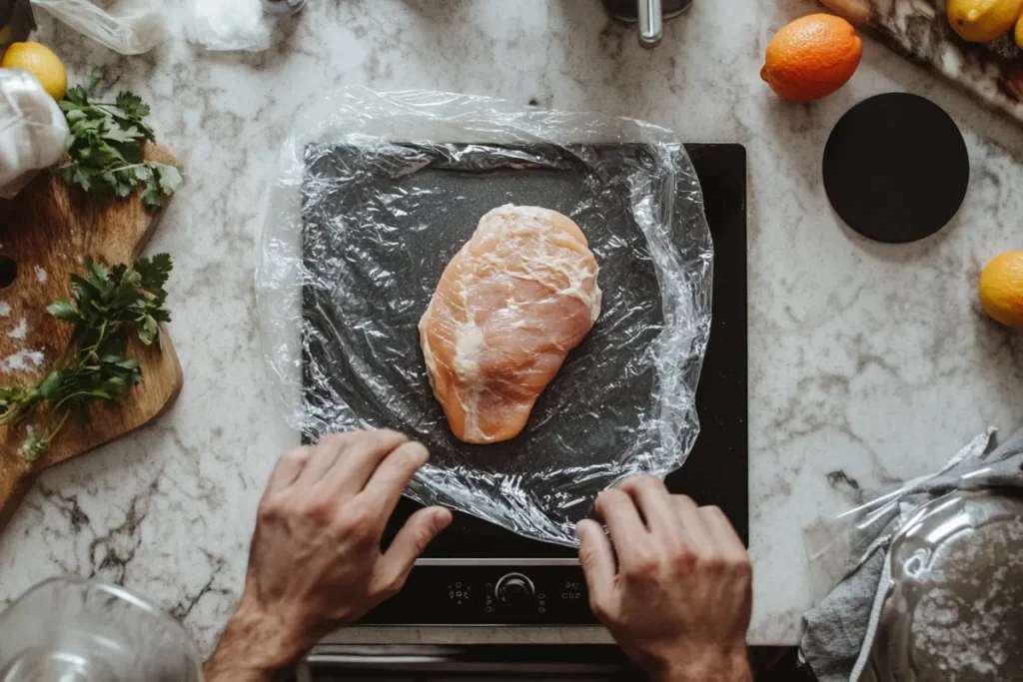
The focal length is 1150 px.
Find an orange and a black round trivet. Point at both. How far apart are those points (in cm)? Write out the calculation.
Orange: pixel (811, 57), depth ~ 84.4 cm
Black round trivet: pixel (896, 168), depth ~ 89.4 cm
Difference across the image ~ 10.8 cm
Depth difference = 89.4 - 84.4 = 5.0 cm
Distance = sqrt(difference across the image**2 + depth difference**2) = sqrt(10.8**2 + 5.0**2) = 11.9 cm
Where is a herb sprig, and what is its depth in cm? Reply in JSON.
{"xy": [113, 147], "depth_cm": 86.3}
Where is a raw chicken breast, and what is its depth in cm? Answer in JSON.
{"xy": [508, 319], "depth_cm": 86.3}
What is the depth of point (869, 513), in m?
0.885
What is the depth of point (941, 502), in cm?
84.3
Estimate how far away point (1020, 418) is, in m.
0.900
